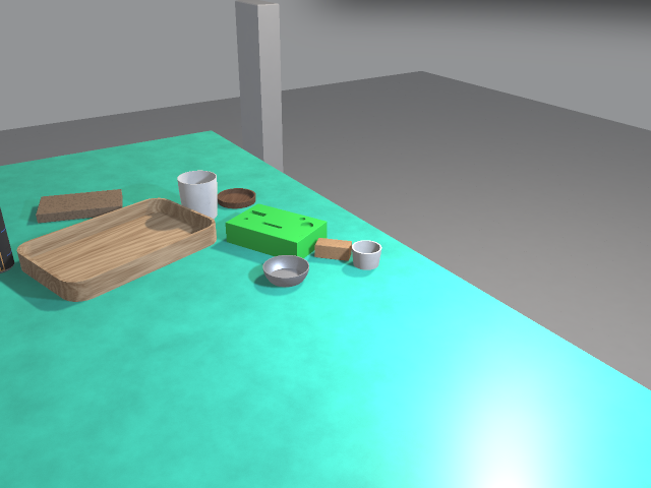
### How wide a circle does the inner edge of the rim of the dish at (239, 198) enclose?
approximately 7.4 cm

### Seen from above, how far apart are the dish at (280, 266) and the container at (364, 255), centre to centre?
approximately 14.4 cm

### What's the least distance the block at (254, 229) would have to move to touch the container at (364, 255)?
approximately 7.6 cm

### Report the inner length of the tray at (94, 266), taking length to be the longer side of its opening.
approximately 28.8 cm

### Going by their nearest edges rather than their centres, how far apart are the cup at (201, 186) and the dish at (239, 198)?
approximately 2.4 cm

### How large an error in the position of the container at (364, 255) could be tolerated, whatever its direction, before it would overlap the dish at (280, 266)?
approximately 8.1 cm

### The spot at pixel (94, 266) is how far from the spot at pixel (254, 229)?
approximately 27.6 cm

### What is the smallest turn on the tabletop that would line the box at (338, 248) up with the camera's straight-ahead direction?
approximately 78°

